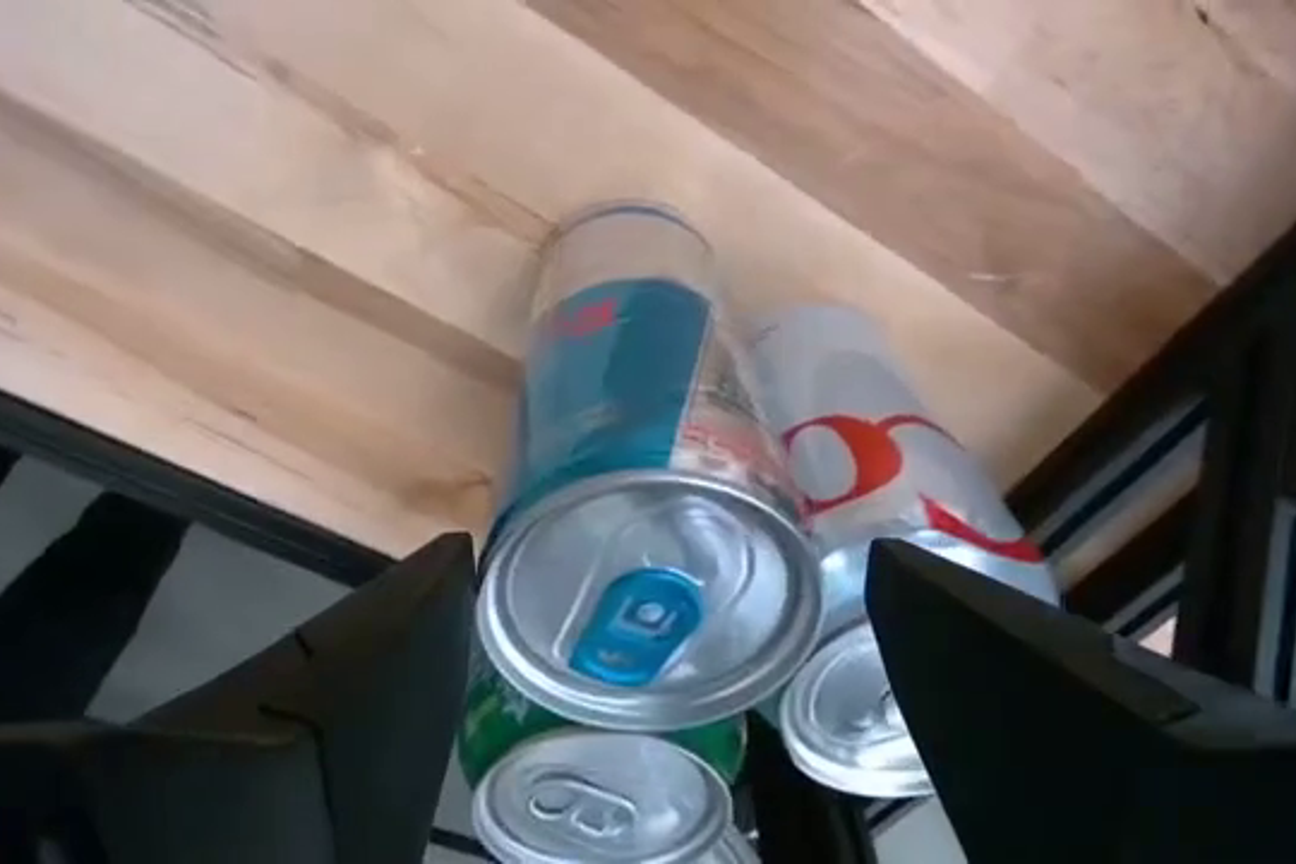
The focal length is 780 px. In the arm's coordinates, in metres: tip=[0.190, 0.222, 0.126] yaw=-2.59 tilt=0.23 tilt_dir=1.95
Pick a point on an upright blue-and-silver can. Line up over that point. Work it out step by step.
Upright blue-and-silver can: at (639, 610)
Going straight down, the gripper lands at: (690, 515)
Gap right in the picture ≈ -0.007 m
Gap up in the picture ≈ -0.017 m
Picture right, in the arm's axes = (cos(yaw), sin(yaw)) = (cos(-2.59), sin(-2.59)) = (-0.852, -0.524)
Picture up, in the arm's axes = (-sin(yaw), cos(yaw)) = (0.524, -0.852)
Move = gap right × picture right + gap up × picture up = -0.007 × (-0.852, -0.524) + (-0.017) × (0.524, -0.852) = (-0.003, 0.018) m
New position = tip + move = (0.190, 0.222) + (-0.003, 0.018) = (0.187, 0.240) m
Length of the move = √((-0.003)² + 0.018²) = 0.018 m
Lined up before the move (within 0.02 m)? 0.018 < 0.02, so yes
